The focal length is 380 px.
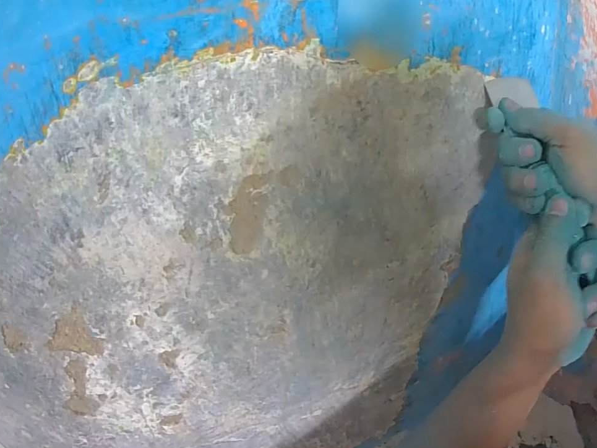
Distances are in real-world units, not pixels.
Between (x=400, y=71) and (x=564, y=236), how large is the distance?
0.144 meters

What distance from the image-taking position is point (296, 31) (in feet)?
0.595

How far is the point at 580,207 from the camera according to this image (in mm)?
193

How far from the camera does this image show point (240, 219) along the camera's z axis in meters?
0.221

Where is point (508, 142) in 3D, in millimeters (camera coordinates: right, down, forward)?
(136, -55, 220)

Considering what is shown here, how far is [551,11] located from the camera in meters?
0.231

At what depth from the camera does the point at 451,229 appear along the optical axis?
1.002ft

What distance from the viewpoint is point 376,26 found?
197 mm

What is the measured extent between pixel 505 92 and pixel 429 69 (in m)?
0.074

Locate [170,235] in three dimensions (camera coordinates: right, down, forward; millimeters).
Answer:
(-73, 7, 206)

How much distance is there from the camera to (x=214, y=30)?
0.166m

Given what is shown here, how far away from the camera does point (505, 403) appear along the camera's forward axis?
0.695 feet

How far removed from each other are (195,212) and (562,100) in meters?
0.313

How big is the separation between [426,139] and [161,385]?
26.0 cm

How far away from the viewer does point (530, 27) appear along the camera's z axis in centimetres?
23.4

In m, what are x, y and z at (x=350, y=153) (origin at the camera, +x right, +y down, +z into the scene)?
(0.032, -0.044, 0.233)
